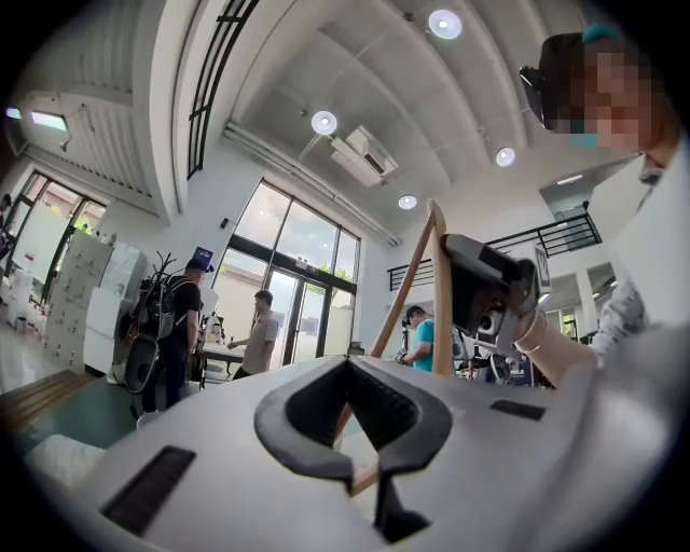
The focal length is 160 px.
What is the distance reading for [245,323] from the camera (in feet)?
9.138

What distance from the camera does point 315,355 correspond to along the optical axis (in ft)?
11.763

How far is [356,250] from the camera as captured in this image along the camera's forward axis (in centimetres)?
534.3

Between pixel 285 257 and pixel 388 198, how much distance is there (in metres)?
4.161

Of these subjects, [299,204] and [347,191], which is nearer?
[299,204]

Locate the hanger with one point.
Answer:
(437, 291)

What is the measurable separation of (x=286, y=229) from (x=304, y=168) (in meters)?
1.568

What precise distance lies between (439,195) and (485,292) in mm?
6456

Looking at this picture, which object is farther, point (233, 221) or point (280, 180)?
point (280, 180)

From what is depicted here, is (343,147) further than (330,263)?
No

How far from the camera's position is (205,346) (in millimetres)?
1550

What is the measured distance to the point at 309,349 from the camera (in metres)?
3.533

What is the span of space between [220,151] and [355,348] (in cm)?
538.5

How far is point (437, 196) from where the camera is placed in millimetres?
5052

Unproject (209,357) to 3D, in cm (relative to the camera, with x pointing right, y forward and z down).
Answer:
(-158.2, 147.4, 94.8)

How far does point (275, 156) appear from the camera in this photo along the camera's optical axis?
317.9 centimetres

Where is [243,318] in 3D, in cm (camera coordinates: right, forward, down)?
(-194.3, 278.2, 80.3)

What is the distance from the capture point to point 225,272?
2.734 m
